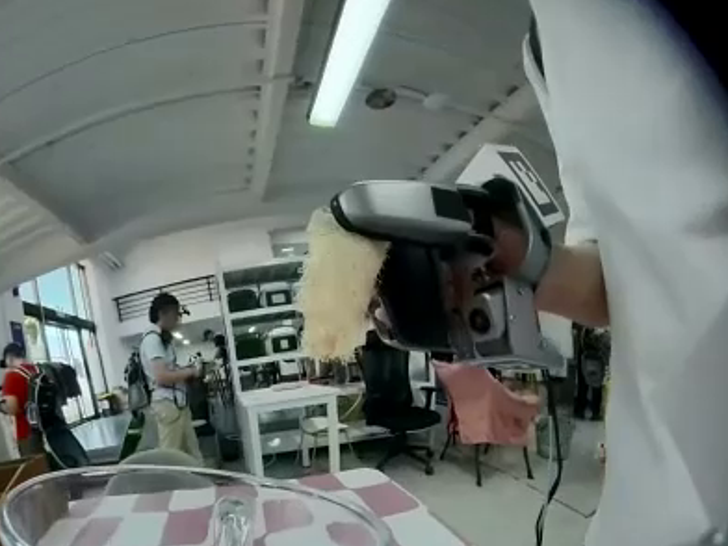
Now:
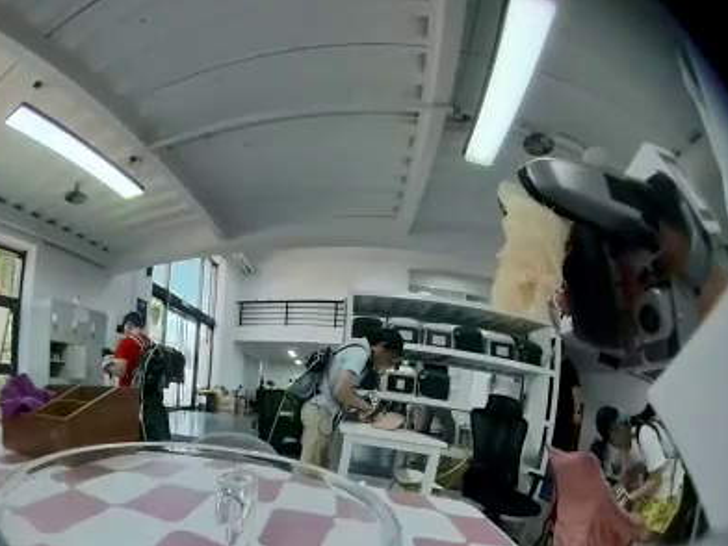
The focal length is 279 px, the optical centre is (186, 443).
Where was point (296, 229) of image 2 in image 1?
[154, 219]
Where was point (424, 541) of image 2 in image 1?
[338, 530]
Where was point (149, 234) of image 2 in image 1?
[7, 255]
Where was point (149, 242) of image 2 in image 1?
[8, 263]
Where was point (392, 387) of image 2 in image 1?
[277, 348]
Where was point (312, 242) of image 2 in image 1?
[173, 228]
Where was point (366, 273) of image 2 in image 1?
[232, 244]
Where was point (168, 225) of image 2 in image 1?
[24, 242]
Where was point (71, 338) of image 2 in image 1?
out of view
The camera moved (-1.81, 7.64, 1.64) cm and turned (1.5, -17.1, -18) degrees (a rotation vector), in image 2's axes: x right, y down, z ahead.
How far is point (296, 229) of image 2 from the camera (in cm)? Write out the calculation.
Same point in image 1: (154, 219)
Lens distortion: too large to triangulate
Depth ≈ 251.4 cm
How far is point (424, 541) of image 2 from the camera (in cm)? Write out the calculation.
Same point in image 1: (338, 530)
Lens distortion: too large to triangulate
Depth ≈ 21.8 cm
